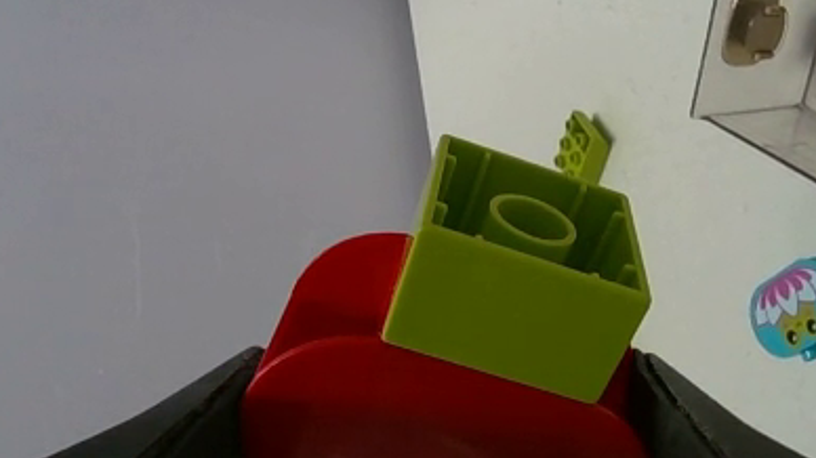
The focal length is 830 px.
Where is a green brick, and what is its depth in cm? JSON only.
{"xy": [524, 286], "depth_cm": 10.5}
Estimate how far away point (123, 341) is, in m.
0.821
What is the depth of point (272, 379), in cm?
11.6
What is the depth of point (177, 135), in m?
0.846
